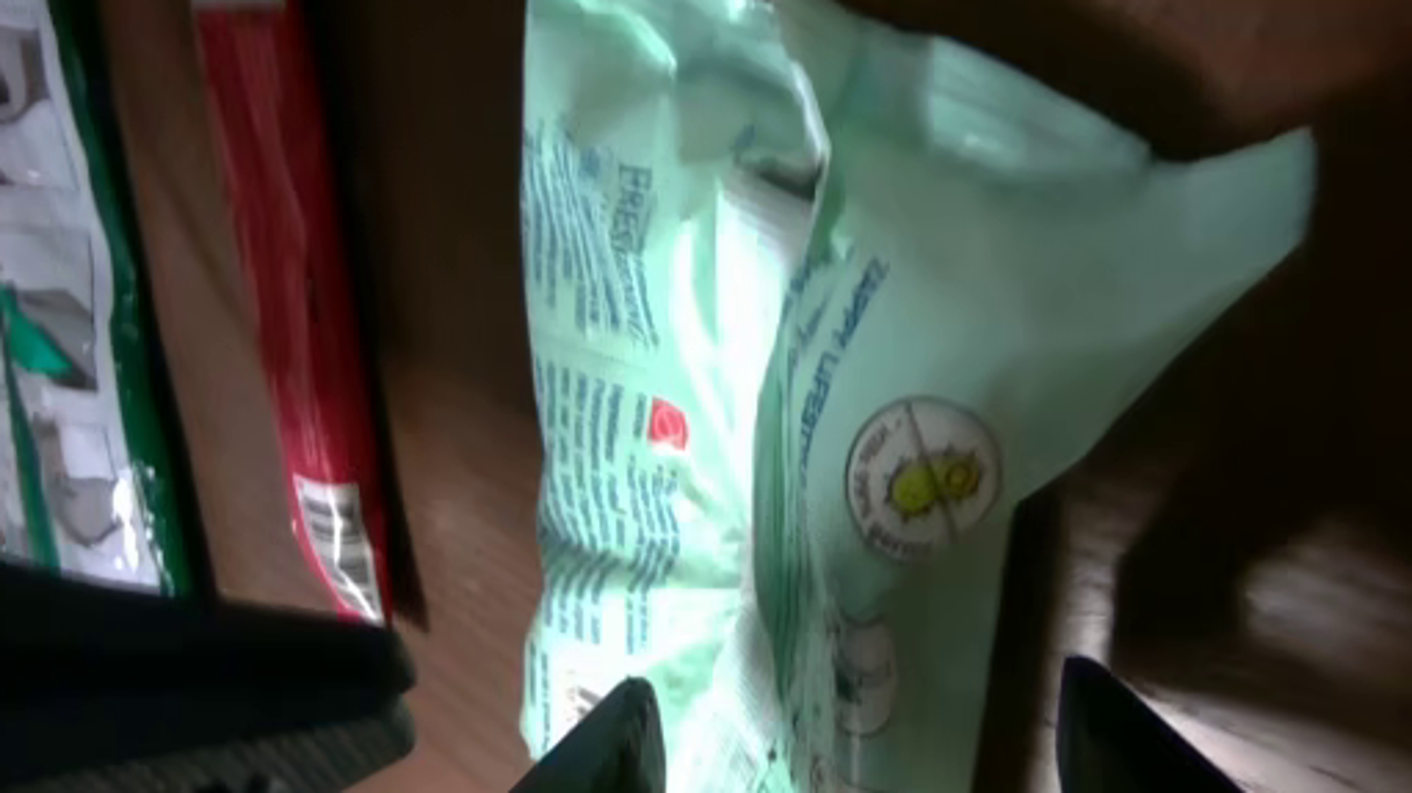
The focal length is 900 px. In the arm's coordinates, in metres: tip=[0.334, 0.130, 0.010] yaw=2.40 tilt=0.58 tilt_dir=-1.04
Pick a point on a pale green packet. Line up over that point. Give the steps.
Pale green packet: pixel (1026, 261)
Spot straight below the gripper: (835, 747)
Offset right in the picture: about 0.020 m
Offset up in the picture: about 0.052 m
Picture right, in the arm's axes = (cos(yaw), sin(yaw)) = (cos(2.40), sin(2.40)) = (-0.737, 0.675)
Picture up, in the arm's axes = (-sin(yaw), cos(yaw)) = (-0.675, -0.737)
Move = offset right * picture right + offset up * picture up = 0.020 * (-0.737, 0.675) + 0.052 * (-0.675, -0.737) = (-0.050, -0.025) m
Goal = tip + move = (0.334, 0.130) + (-0.050, -0.025) = (0.284, 0.105) m
Length of the move = sqrt((-0.050)^2 + (-0.025)^2) = 0.056 m
Already lined up (within 0.02 m)? 0.056 >= 0.02, so no
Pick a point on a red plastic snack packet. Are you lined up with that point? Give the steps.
Red plastic snack packet: pixel (252, 131)
Spot straight below the gripper: (835, 747)
Offset right in the picture: about -0.125 m
Offset up in the picture: about 0.065 m
Picture right, in the arm's axes = (cos(yaw), sin(yaw)) = (cos(2.40), sin(2.40)) = (-0.737, 0.675)
Picture up, in the arm's axes = (-sin(yaw), cos(yaw)) = (-0.675, -0.737)
Move = offset right * picture right + offset up * picture up = -0.125 * (-0.737, 0.675) + 0.065 * (-0.675, -0.737) = (0.048, -0.132) m
Goal = tip + move = (0.334, 0.130) + (0.048, -0.132) = (0.382, -0.002) m
Length of the move = sqrt(0.048^2 + (-0.132)^2) = 0.140 m
Lined up (within 0.02 m)? 0.140 >= 0.02, so no
